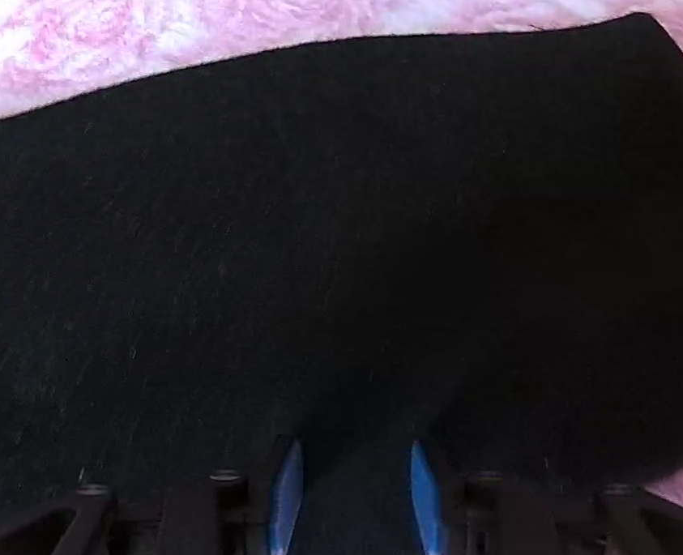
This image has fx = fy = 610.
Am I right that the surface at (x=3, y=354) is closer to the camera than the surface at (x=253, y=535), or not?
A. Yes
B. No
B.
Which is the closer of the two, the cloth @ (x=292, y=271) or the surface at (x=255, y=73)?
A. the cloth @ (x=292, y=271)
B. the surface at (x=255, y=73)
A.
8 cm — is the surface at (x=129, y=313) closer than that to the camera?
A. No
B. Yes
A.
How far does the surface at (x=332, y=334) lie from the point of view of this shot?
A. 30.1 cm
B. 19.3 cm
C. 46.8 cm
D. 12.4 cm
B.
